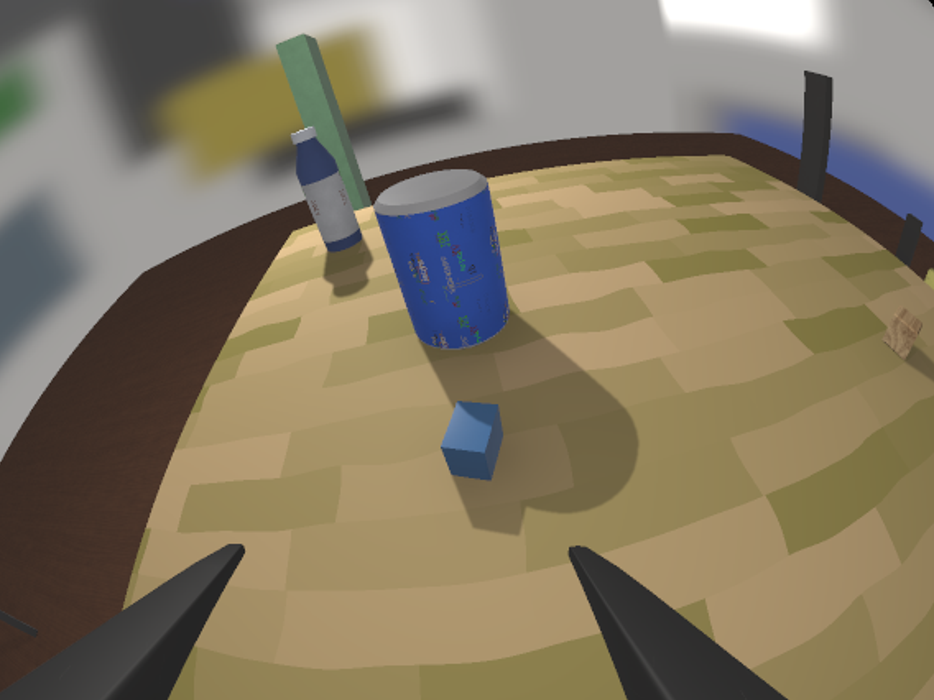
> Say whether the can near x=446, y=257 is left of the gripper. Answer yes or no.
no
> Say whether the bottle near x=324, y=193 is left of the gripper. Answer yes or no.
yes
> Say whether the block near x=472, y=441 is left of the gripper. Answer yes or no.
no
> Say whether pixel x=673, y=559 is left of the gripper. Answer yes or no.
no
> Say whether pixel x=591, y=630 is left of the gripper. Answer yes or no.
no
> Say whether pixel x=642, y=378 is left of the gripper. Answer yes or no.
no
